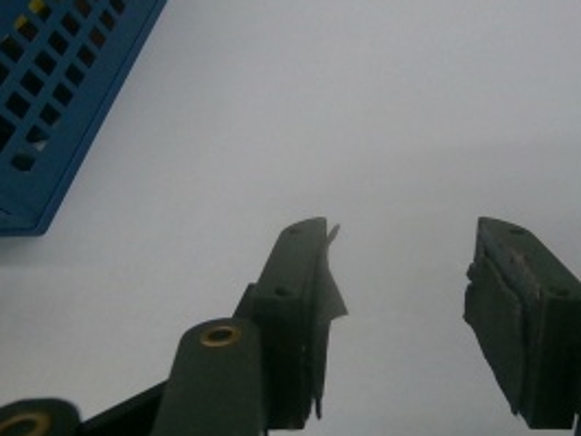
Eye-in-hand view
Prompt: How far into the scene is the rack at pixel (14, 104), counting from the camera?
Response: 297mm

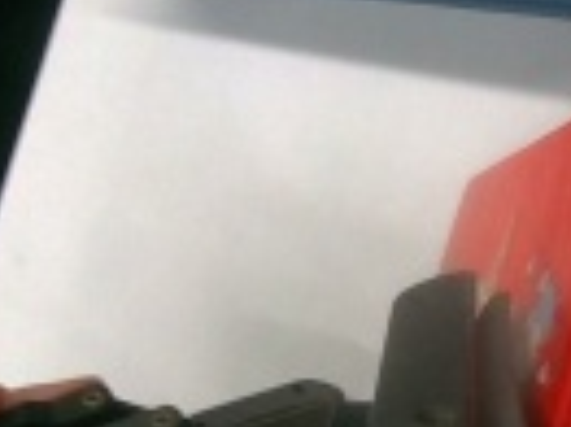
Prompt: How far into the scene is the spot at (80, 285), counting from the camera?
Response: 392mm

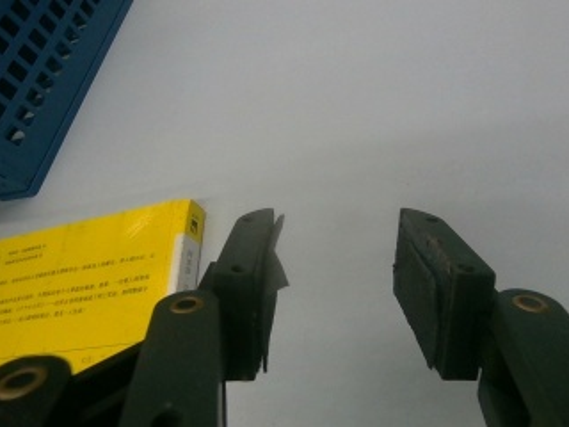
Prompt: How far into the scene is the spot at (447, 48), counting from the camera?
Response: 197mm

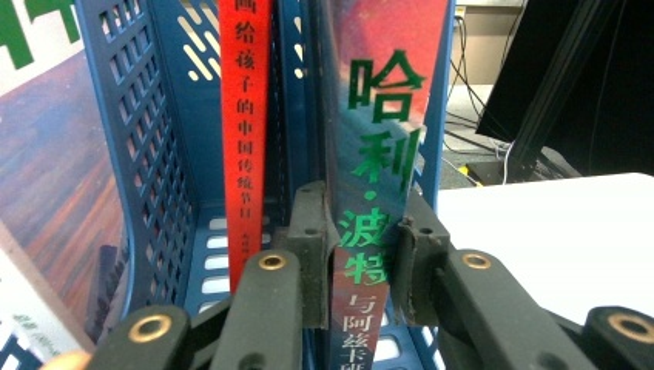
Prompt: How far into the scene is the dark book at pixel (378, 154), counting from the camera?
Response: 67mm

